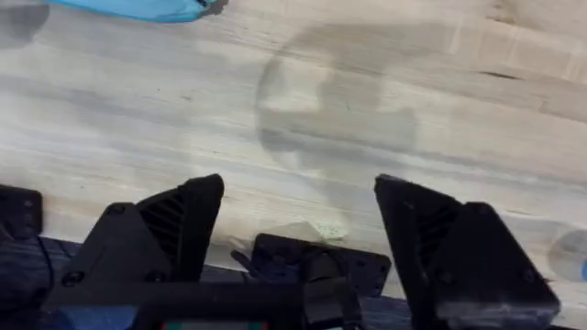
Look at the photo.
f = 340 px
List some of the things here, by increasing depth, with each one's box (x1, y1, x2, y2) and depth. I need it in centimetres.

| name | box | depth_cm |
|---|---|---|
| black metal bracket | [0, 185, 42, 241] | 45.0 |
| black metal bracket | [250, 234, 392, 297] | 46.9 |

